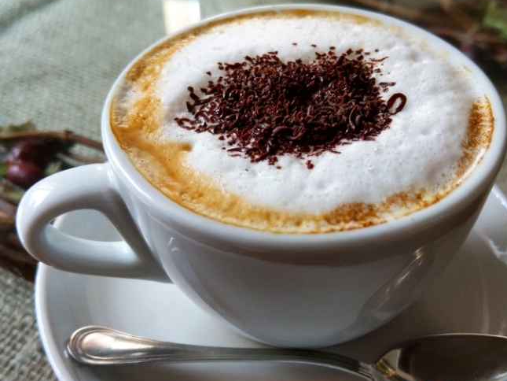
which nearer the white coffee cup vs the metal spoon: white coffee cup
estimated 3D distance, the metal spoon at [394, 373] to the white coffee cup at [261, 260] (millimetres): 55
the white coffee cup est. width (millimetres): 105
